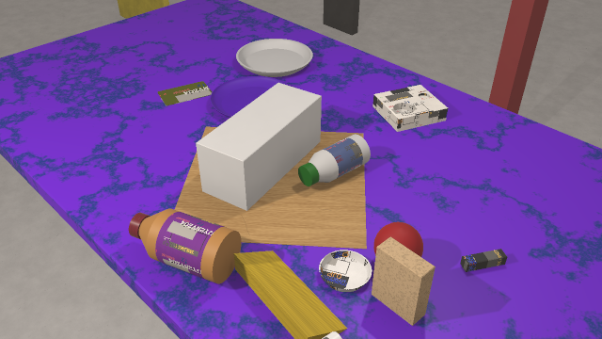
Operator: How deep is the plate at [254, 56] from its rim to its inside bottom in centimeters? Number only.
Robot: 1.4
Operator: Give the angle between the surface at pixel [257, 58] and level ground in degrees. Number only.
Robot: 0
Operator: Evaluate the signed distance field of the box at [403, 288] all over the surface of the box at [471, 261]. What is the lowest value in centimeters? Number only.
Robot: 8.4
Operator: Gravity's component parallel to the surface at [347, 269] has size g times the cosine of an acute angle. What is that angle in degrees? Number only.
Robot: 90
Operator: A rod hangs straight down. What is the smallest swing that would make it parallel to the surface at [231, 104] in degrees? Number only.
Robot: 90
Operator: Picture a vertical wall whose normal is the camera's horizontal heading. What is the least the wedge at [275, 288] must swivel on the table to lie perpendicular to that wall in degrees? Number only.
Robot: 36
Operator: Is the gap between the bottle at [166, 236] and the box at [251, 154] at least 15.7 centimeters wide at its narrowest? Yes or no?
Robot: no
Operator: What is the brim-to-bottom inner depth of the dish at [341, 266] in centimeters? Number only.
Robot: 0.7
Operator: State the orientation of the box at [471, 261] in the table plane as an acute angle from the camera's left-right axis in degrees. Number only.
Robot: 14
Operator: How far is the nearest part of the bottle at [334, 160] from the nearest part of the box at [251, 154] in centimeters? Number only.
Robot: 2.6
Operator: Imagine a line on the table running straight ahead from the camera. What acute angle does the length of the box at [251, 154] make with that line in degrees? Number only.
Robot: 32
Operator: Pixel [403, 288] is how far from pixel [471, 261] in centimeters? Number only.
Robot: 11.8
